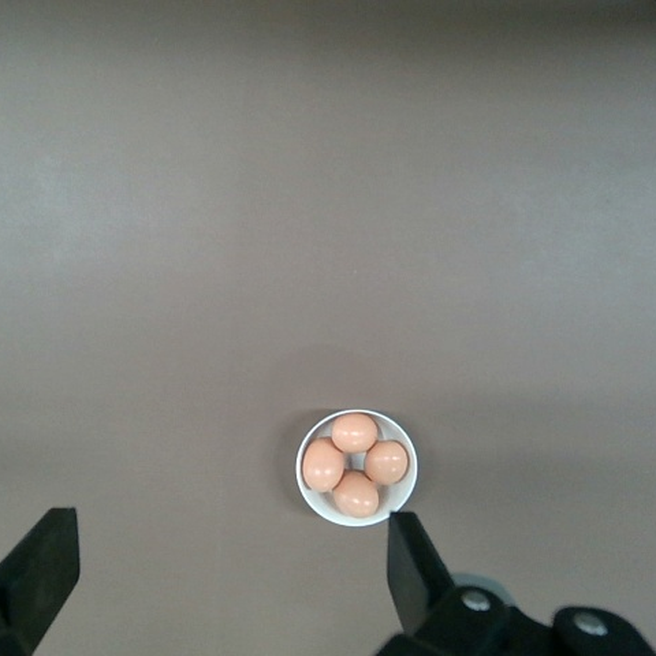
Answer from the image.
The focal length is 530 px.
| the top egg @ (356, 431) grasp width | 5 cm |
